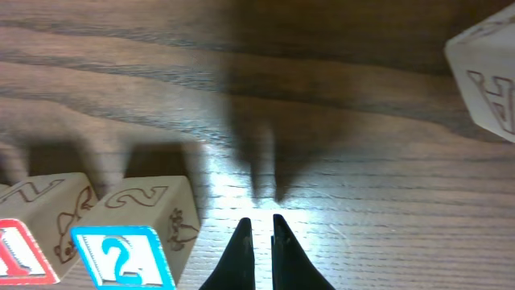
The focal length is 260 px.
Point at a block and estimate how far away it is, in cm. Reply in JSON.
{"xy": [134, 237], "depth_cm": 8.1}
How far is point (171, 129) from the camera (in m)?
0.097
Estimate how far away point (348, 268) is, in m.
0.115
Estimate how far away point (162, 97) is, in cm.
9.3
